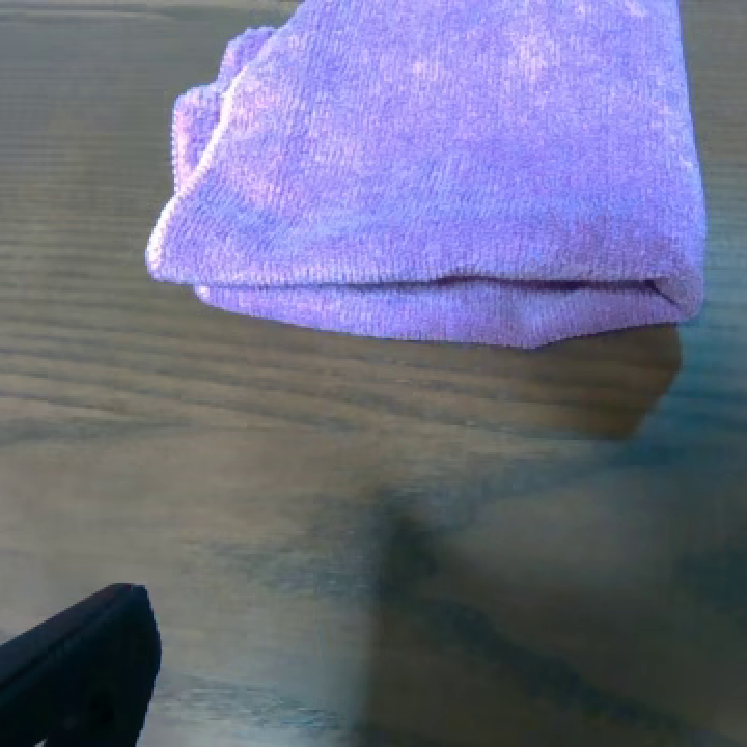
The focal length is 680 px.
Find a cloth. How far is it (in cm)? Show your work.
Location: (438, 189)
Edges: (175, 173), (698, 173)
Size in pixels = 698 - 175 = 523 px
Actual size ≈ 15.1 cm
Distance from the camera = focal length · actual size / size in pixels = 680 · 15.1 / 523 = 19.6 cm
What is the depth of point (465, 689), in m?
0.16
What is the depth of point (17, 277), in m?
0.23
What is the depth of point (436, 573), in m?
0.17
